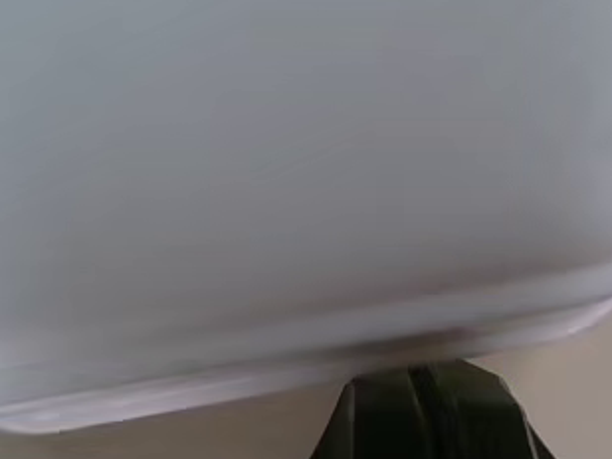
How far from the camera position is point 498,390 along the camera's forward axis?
7.0 cm

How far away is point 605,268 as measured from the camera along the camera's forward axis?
7.1 cm

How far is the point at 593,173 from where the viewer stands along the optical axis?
73 millimetres

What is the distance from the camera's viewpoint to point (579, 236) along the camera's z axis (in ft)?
0.234

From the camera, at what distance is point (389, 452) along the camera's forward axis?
66mm

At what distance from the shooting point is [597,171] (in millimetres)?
73

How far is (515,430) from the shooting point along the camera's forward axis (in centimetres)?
6.7

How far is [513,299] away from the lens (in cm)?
7.2

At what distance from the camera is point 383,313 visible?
7.2 cm
